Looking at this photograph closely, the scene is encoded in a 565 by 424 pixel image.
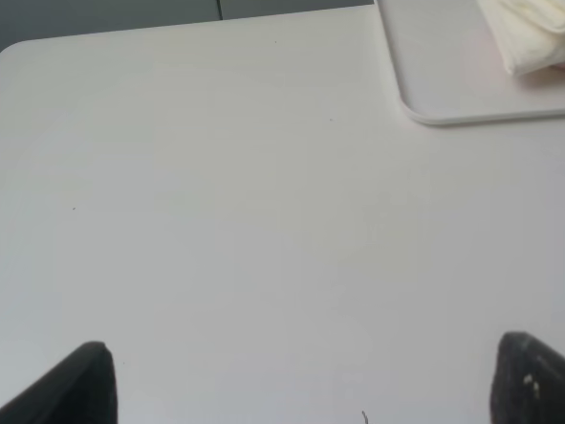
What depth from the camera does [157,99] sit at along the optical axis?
1.903 feet

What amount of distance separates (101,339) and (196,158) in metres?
0.184

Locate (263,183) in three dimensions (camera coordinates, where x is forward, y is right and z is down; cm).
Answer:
(50.1, -1.7, -2.5)

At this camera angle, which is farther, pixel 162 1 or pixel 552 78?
pixel 162 1

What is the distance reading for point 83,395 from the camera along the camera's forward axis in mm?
104

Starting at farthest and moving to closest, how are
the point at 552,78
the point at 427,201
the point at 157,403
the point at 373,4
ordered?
1. the point at 373,4
2. the point at 552,78
3. the point at 427,201
4. the point at 157,403

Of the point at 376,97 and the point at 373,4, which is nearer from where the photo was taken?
the point at 376,97

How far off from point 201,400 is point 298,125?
26.9 centimetres

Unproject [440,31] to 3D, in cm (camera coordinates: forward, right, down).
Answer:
(61.5, 16.5, -18.9)

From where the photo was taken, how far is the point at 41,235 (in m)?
0.481

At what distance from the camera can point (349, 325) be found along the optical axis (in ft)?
1.350

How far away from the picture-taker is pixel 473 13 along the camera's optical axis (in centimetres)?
63.1

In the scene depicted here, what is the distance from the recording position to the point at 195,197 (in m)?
0.496

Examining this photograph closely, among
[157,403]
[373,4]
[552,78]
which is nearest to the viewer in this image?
[157,403]

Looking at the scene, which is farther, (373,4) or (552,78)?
(373,4)

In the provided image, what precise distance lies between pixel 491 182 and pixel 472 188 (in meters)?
0.017

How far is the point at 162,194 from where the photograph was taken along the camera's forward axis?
501 mm

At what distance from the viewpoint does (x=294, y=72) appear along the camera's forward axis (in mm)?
593

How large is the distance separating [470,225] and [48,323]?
12.99 inches

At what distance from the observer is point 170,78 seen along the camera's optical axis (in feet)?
1.966

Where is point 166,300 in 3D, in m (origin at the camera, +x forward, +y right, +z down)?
(0.435, -0.087, 0.066)

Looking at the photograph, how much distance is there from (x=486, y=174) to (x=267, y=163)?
0.614 feet

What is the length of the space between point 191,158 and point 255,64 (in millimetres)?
142
